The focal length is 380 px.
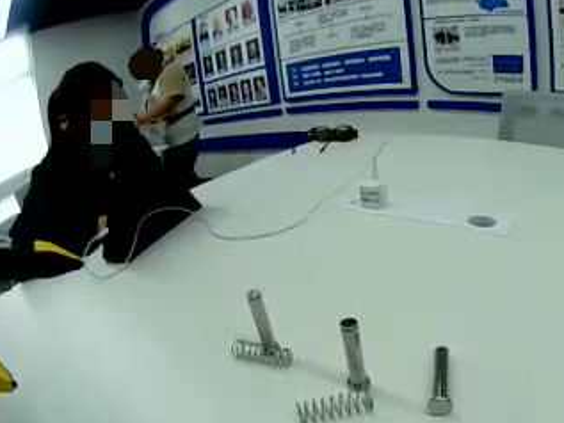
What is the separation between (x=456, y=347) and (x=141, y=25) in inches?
207.87

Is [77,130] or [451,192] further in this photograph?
[77,130]

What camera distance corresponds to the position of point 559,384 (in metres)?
0.184

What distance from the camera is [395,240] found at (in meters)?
0.445

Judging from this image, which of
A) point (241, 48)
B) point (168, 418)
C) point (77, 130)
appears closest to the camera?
point (168, 418)

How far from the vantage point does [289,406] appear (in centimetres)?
23.9

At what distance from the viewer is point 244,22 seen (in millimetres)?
3043

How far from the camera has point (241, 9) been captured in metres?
3.022

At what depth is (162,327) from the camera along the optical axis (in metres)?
0.371

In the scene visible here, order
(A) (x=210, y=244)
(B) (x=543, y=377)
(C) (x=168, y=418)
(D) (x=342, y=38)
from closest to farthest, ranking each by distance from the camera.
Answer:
(B) (x=543, y=377) < (C) (x=168, y=418) < (A) (x=210, y=244) < (D) (x=342, y=38)

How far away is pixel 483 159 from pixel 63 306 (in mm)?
857

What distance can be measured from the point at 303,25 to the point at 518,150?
2293 millimetres

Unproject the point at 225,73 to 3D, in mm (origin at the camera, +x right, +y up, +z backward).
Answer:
(-601, 1339, -3464)

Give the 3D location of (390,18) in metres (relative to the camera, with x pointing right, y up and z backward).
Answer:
(0.620, 1.284, -2.140)

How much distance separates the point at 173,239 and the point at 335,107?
2.342 meters

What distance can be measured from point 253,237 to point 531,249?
37.4 centimetres

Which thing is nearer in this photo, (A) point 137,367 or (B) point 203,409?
(B) point 203,409

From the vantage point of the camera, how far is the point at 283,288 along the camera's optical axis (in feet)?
1.297

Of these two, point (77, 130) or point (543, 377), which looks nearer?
point (543, 377)

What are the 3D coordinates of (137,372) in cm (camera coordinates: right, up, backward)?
(-14.2, -14.0, -30.9)

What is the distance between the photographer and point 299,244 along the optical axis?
491 mm

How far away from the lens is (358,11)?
7.471ft

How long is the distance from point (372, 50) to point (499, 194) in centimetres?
209.8
